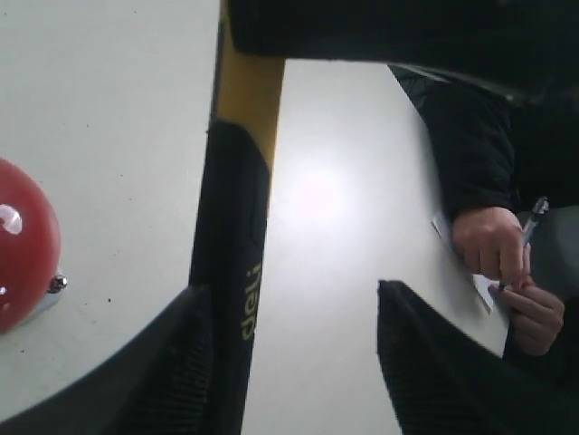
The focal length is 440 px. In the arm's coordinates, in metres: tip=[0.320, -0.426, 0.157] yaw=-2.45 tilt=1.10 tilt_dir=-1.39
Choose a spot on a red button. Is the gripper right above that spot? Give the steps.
Red button: pixel (29, 224)
Going straight down, the gripper lands at: (54, 385)
Error right in the image ≈ -0.045 m
Error up in the image ≈ 0.052 m
Image right, in the arm's axes = (cos(yaw), sin(yaw)) = (cos(-2.45), sin(-2.45)) = (-0.770, -0.638)
Image up, in the arm's axes = (-sin(yaw), cos(yaw)) = (0.638, -0.770)
Move = error right × image right + error up × image up = -0.045 × (-0.770, -0.638) + 0.052 × (0.638, -0.770) = (0.068, -0.011) m
Goal = tip + move = (0.320, -0.426) + (0.068, -0.011) = (0.388, -0.437) m
Distance to move = √(0.068² + (-0.011)²) = 0.069 m
Lined up (within 0.02 m)? 0.069 ≥ 0.02, so no
